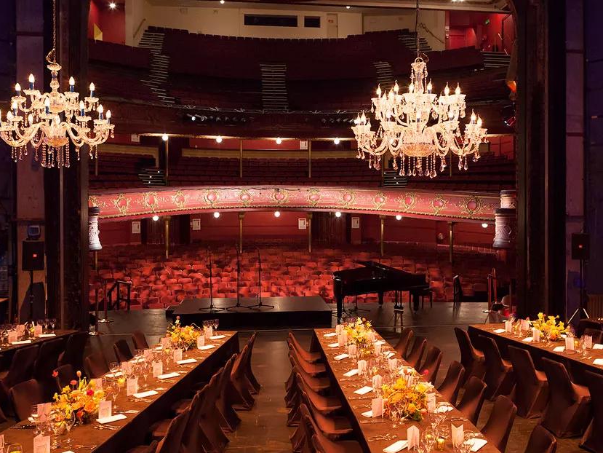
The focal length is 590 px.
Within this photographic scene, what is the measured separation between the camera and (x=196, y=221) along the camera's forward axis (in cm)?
2613

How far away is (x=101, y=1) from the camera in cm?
2387

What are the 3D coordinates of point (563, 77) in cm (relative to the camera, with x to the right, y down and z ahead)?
(466, -264, 1028)

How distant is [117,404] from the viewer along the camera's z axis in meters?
4.86

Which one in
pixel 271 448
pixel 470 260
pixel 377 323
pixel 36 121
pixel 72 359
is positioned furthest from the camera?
pixel 470 260

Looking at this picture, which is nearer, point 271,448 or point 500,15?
point 271,448

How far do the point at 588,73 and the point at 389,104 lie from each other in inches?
220

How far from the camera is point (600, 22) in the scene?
10375mm

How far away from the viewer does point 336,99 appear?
2267 cm

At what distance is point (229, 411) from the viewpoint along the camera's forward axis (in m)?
6.57

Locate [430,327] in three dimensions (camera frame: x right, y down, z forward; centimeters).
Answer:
(258, 202, 1171)

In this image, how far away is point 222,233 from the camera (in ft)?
87.5

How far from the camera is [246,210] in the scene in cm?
2046

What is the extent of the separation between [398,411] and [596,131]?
830 centimetres

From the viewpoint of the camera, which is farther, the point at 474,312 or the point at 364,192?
the point at 364,192

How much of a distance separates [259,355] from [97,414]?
5445 millimetres

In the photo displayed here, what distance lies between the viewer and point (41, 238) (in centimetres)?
980

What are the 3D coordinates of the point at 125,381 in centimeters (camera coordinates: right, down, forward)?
(-154, 136, 527)

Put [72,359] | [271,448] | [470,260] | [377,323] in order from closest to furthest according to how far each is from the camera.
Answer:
1. [271,448]
2. [72,359]
3. [377,323]
4. [470,260]

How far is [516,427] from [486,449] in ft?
9.50

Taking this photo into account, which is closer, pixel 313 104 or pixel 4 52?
pixel 4 52

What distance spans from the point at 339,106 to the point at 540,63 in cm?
1231

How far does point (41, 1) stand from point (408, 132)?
6827 millimetres
